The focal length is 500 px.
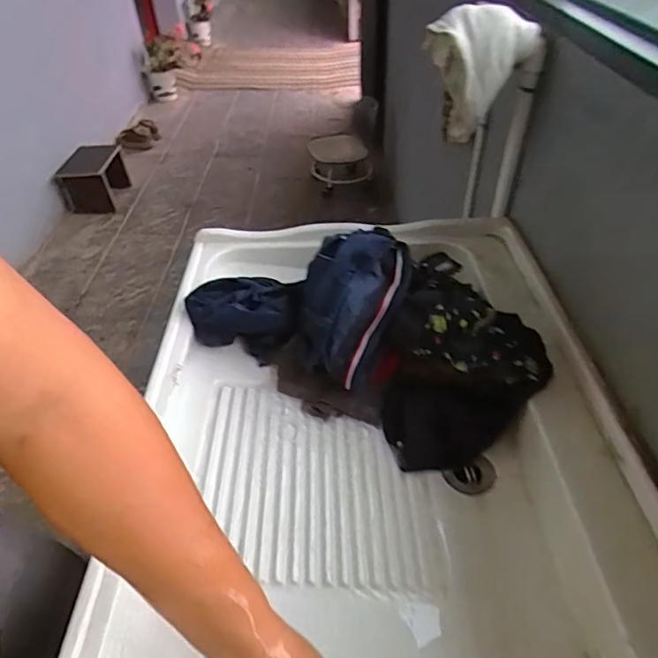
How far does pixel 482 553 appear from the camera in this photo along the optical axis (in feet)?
1.857

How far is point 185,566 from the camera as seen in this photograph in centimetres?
32.1

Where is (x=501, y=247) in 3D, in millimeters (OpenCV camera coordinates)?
(294, -139, 860)

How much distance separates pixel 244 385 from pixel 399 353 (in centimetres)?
22.0

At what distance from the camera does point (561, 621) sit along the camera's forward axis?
0.507 m

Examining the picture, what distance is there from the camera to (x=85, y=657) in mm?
423

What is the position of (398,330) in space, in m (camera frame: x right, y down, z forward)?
(0.087, 0.002, 0.629)

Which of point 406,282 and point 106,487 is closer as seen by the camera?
point 106,487

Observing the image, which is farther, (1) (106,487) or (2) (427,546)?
(2) (427,546)

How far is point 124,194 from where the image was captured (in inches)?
97.59

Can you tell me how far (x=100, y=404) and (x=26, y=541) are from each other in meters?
0.417

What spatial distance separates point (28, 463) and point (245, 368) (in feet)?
1.407

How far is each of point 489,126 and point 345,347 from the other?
65.9 centimetres

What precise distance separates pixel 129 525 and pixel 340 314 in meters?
0.382

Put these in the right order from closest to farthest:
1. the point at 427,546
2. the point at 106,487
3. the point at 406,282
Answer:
1. the point at 106,487
2. the point at 427,546
3. the point at 406,282

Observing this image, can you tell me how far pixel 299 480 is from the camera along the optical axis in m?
0.596

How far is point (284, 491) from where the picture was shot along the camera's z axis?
23.00 inches

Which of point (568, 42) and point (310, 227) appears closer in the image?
point (568, 42)

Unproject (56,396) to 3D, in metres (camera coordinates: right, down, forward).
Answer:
(-0.149, 0.037, 0.272)

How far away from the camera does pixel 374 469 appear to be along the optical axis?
620mm

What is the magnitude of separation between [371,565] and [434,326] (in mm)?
279

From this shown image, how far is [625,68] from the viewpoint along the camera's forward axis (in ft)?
1.817

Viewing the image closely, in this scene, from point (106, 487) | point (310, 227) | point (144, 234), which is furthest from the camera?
point (144, 234)
